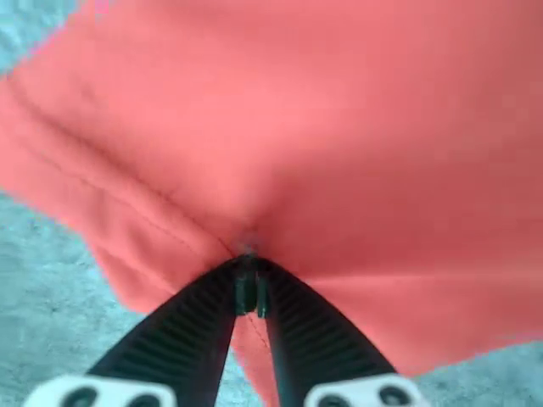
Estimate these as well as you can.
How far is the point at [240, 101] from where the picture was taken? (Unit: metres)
0.112 meters
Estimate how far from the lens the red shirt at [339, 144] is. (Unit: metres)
0.113 meters
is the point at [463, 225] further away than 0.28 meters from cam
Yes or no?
No
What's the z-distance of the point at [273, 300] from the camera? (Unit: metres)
0.110 meters
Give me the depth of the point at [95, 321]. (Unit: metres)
0.165 meters
